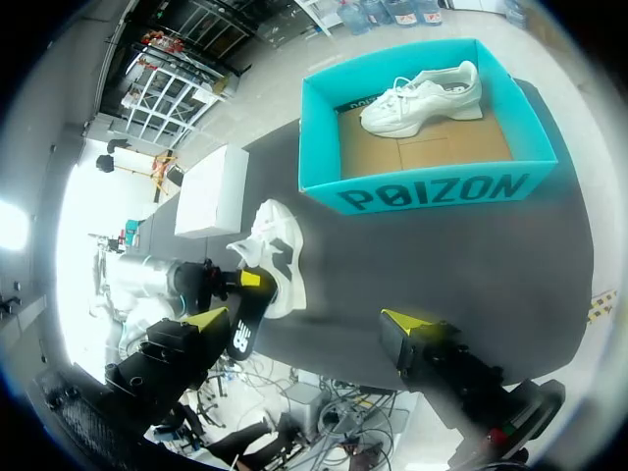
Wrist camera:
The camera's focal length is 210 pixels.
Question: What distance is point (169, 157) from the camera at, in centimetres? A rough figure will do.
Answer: 385 centimeters

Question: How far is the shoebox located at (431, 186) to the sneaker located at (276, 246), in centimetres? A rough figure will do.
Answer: 33 centimeters

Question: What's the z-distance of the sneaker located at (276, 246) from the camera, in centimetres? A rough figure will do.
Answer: 46 centimeters

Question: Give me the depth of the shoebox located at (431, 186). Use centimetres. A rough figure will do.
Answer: 25 centimeters

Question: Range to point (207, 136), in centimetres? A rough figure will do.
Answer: 289 centimeters

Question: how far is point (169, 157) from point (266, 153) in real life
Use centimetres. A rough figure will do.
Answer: 479 centimeters

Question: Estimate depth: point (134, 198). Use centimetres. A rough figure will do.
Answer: 332 centimeters

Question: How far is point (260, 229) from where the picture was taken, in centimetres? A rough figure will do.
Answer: 46 centimeters

